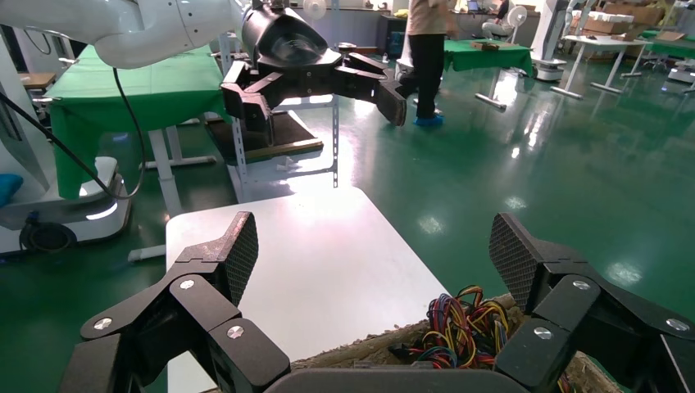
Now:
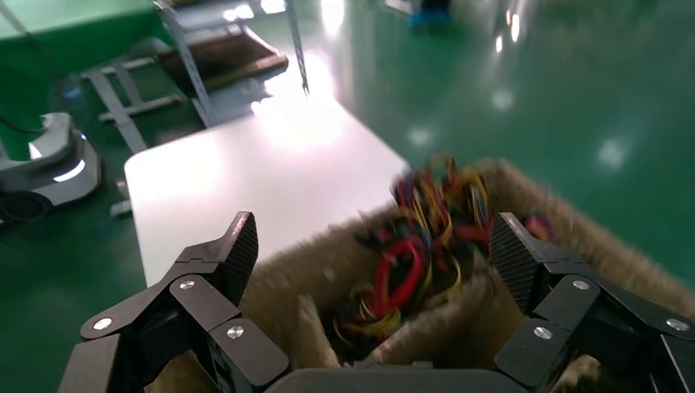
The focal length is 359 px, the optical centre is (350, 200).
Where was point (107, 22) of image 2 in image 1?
[179, 95]
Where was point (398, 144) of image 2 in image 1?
[410, 232]
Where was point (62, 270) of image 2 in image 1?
[68, 307]
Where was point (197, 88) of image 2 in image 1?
[239, 158]
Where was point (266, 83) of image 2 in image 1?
[300, 162]
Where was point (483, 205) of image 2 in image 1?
[502, 330]
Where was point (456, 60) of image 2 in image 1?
[474, 163]
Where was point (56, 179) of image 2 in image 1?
[88, 217]
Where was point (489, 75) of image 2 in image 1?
[505, 183]
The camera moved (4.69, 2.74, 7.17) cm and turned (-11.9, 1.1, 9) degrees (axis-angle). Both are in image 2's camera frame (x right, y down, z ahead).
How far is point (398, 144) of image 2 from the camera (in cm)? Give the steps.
In image 1: (410, 232)
Lens distortion: small
Without the rotation = (410, 232) rotated by (11.9, -1.1, -9) degrees = (402, 148)
Disparity in x = 402 - 398 = 4 px, too small to triangulate
Depth: about 191.7 cm
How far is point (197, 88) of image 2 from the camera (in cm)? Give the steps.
In image 1: (239, 158)
Lens distortion: small
Without the rotation = (239, 158) rotated by (11.9, -1.1, -9) degrees = (215, 99)
Disparity in x = 215 - 197 = 18 px
Pixels from centre = 215 - 350 = -135 px
Depth = (focal length * move right - pixels from centre * move ahead) / disparity = (359 * 4.69 - (-135) * 7.17) / 18 = (1683.71 - (-967.95)) / 18 = 2651.66 / 18 = 147.3 cm
